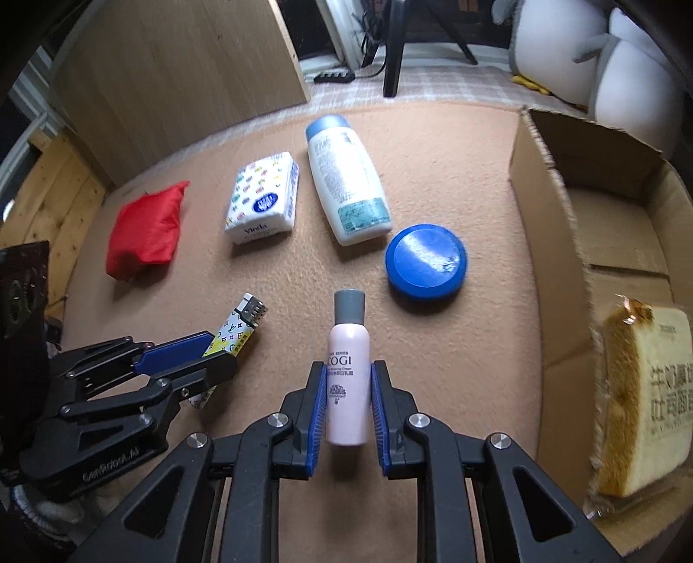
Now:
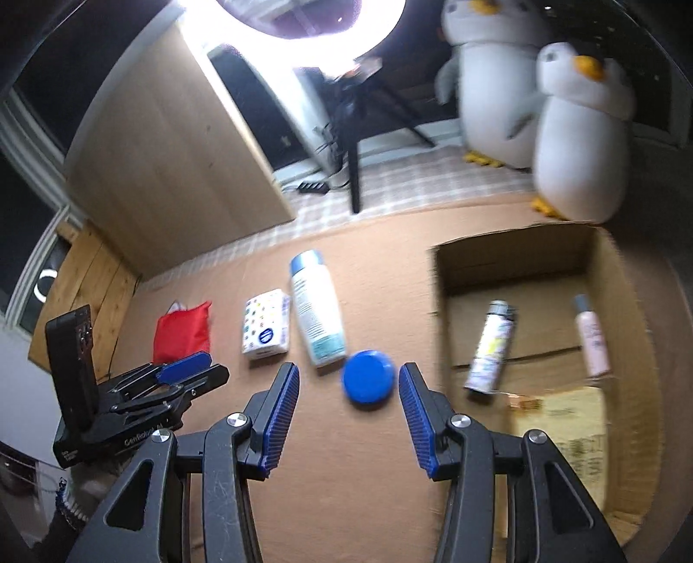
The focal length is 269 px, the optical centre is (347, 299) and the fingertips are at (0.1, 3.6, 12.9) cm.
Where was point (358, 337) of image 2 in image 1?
[405, 212]
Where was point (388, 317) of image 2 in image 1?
[446, 193]
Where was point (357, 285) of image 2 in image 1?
[399, 158]
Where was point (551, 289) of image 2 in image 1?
[623, 209]
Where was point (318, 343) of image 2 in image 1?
[349, 209]
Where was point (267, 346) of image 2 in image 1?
[265, 216]
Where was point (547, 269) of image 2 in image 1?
[617, 188]
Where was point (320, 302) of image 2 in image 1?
[351, 164]
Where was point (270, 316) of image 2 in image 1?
[273, 180]
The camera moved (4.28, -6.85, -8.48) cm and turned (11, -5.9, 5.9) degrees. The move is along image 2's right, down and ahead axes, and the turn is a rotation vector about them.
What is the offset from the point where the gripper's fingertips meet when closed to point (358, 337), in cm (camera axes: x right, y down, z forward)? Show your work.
Match in image 1: (405, 212)
Lens distortion: small
Corrected for the turn = (405, 212) rotated by (-11, 5.9, -5.9) degrees = (425, 258)
Disparity in y = 258 − 337 = -79 px
Pixels from centre = 258 − 299 = -41 px
Depth = (focal length × move down − pixels from centre × move ahead) / disparity = (269 × (-6.85) − (-41) × (-8.48)) / (-79) = (-1842.65 − 347.68) / (-79) = -2190.33 / (-79) = 27.7 cm
Right of the camera = (x − centre x) × depth / focal length = (358 − 347) × 27.7 / 269 = 1.1 cm
Down from the camera = (y − centre y) × depth / focal length = (337 − 299) × 27.7 / 269 = 3.9 cm
Offset = (right, down, depth) − fingertips = (1.1, 3.9, 27.7) − (0.1, 3.6, 12.9) = (1.0, 0.3, 14.8) cm
Between the fingers? no
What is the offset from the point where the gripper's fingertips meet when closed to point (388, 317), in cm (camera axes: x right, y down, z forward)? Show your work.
Match in image 1: (446, 193)
Lens distortion: too large to triangulate
Depth ≈ 26.5 cm
Right of the camera = (x − centre x) × depth / focal length = (388 − 347) × 26.5 / 269 = 4.0 cm
Down from the camera = (y − centre y) × depth / focal length = (317 − 299) × 26.5 / 269 = 1.8 cm
Offset = (right, down, depth) − fingertips = (4.0, 1.8, 26.5) − (0.1, 3.6, 12.9) = (3.9, -1.8, 13.6) cm
Between the fingers? no
